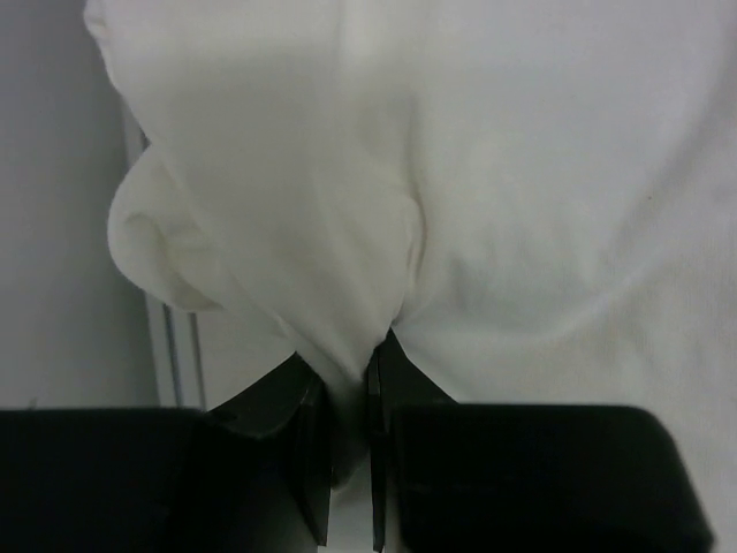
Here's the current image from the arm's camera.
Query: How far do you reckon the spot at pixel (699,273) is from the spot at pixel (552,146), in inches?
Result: 2.9
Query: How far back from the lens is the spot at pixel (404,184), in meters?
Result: 0.186
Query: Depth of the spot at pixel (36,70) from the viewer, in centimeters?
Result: 22.9
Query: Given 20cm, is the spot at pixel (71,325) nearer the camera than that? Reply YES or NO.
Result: NO
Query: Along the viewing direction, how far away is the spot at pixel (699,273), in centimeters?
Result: 17.1
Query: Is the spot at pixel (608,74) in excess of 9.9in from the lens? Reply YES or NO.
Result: NO
